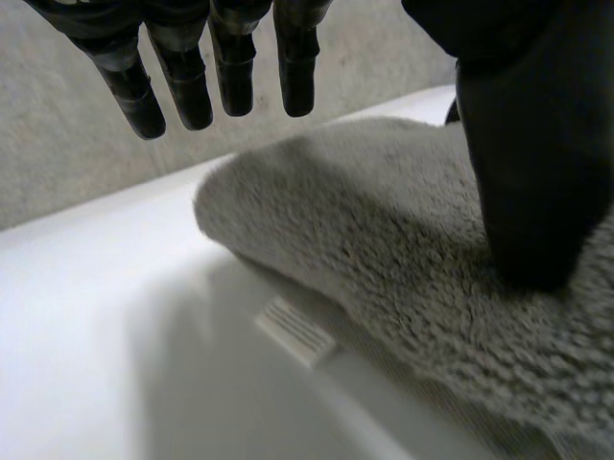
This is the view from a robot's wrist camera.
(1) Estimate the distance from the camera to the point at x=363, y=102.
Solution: around 74.2cm
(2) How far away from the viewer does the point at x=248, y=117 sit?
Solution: around 65.3cm
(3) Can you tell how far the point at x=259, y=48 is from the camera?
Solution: around 63.7cm
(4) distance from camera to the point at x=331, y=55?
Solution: around 69.4cm
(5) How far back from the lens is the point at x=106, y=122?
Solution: around 56.4cm
